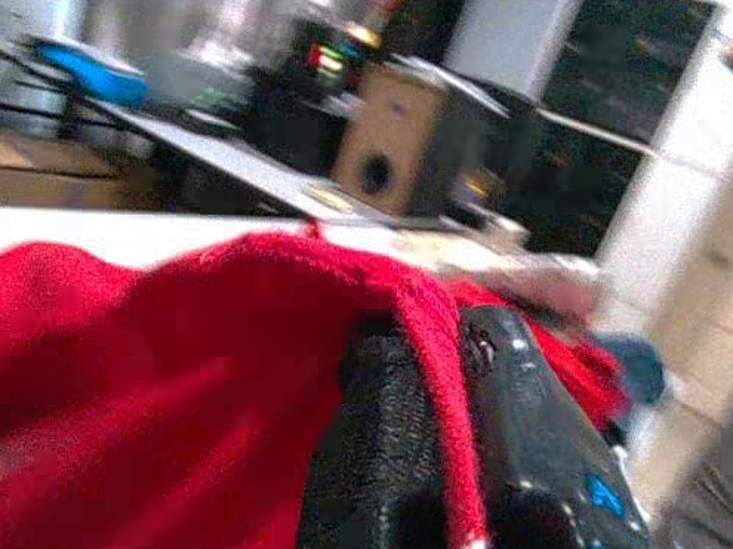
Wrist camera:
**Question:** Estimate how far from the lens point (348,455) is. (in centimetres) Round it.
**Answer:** 6 centimetres

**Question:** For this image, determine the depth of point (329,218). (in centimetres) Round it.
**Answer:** 114 centimetres

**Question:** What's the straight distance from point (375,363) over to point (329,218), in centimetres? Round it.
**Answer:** 108 centimetres

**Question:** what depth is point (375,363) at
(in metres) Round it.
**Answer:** 0.07 metres

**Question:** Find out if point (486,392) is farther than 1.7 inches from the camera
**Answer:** Yes

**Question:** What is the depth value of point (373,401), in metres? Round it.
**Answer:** 0.07 metres

